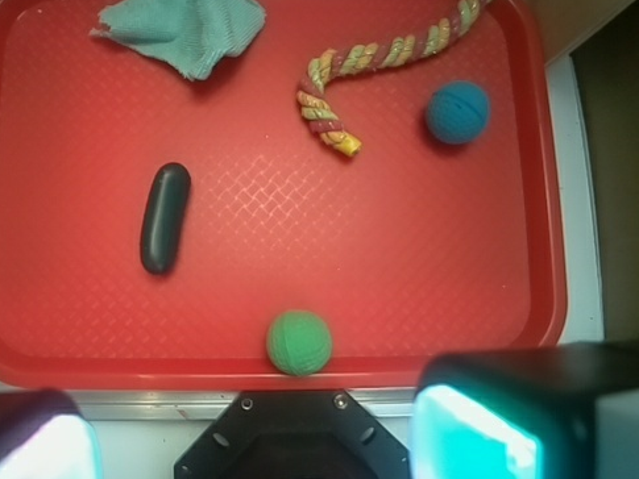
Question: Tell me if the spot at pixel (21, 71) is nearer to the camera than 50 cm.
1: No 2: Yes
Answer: 2

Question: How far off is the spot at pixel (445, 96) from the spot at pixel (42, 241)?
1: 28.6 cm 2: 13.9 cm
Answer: 1

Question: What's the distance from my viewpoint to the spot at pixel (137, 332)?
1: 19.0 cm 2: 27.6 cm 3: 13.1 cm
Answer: 2

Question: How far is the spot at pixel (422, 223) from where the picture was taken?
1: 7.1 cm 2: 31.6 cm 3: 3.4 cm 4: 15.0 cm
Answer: 2

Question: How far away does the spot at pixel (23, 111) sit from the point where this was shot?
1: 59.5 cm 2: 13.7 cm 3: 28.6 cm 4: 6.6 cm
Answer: 3

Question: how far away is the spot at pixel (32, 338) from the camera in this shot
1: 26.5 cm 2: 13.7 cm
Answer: 1

